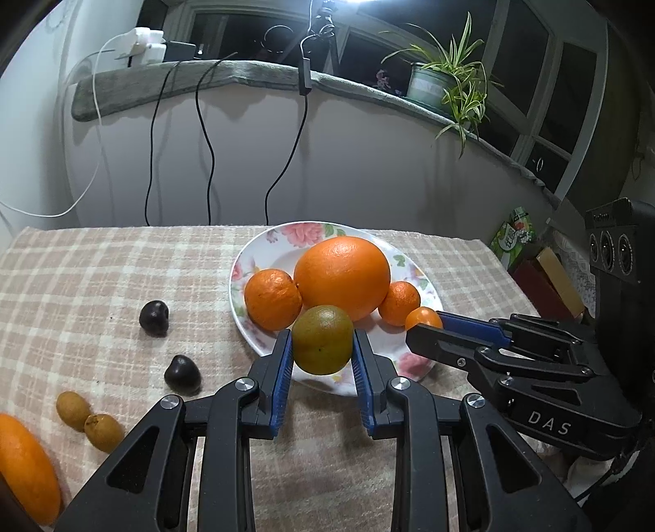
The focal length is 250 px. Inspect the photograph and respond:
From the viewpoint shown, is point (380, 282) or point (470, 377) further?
point (380, 282)

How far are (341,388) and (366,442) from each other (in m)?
0.050

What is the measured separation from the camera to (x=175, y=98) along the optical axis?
27.2 centimetres

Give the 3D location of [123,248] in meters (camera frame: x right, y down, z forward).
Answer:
(-0.206, -0.024, 0.199)

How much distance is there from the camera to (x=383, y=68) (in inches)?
33.49

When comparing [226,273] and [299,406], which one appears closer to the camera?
[299,406]

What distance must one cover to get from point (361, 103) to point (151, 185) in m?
0.402

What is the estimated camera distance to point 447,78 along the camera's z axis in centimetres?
37.3

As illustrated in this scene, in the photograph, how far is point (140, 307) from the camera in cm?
16.4

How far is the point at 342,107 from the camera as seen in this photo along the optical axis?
0.362 m

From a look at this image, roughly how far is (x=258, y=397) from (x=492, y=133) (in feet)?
6.285

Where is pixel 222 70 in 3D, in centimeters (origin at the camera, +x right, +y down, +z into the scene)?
(-14.9, -30.0, 26.2)

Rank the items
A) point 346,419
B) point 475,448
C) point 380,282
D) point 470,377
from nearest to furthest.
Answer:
1. point 475,448
2. point 470,377
3. point 346,419
4. point 380,282

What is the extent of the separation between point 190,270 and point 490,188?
29.02 inches

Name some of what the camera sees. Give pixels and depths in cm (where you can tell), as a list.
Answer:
- large orange (341, 272): 16.4 cm
- flowered plate (261, 253): 20.8 cm
- smaller mandarin (399, 302): 18.7 cm
- checked cloth (102, 278)
- greenish mandarin (322, 340): 10.6 cm

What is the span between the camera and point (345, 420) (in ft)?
0.481

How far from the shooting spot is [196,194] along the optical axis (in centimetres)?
40.3

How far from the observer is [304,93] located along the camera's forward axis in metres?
0.299
